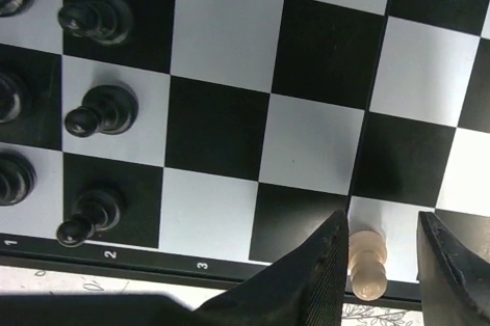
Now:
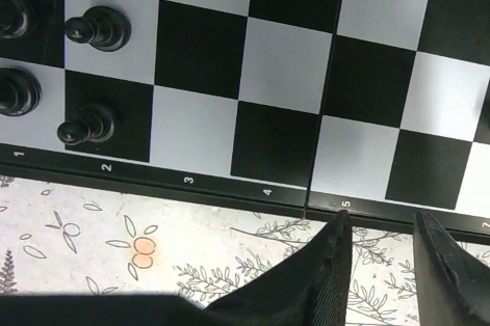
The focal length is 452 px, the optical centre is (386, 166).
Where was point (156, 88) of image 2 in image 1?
[166, 171]
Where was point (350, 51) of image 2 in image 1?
[383, 128]
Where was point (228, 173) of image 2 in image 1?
[246, 258]
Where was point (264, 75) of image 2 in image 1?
[288, 155]
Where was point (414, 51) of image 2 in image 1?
[454, 127]
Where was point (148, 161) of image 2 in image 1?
[157, 247]
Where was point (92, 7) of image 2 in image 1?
[93, 87]
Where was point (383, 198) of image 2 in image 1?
[414, 280]
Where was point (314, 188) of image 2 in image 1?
hidden
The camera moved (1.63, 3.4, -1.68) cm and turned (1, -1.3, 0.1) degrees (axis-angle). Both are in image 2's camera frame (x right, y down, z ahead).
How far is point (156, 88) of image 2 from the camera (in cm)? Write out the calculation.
In image 1: (166, 171)
Lens distortion: small
Corrected for the turn = (166, 171) rotated by (-1, 1.3, -0.1) degrees = (178, 179)
Disparity in y = 179 - 88 = 91 px
Pixels from centre = 179 - 166 = 13 px
Depth = (focal length * move down - pixels from centre * move ahead) / disparity = (452 * 3.4 - 13 * (-1.68)) / 91 = (1536.8 - (-21.84)) / 91 = 1558.64 / 91 = 17.1 cm
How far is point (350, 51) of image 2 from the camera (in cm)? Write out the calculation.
In image 1: (383, 128)
Lens distortion: small
Corrected for the turn = (383, 128) rotated by (-1, 1.3, -0.1) degrees = (393, 136)
Disparity in y = 136 - 51 = 85 px
Pixels from centre = 136 - 166 = -30 px
Depth = (focal length * move down - pixels from centre * move ahead) / disparity = (452 * 3.4 - (-30) * (-1.68)) / 85 = (1536.8 - 50.4) / 85 = 1486.4 / 85 = 17.5 cm
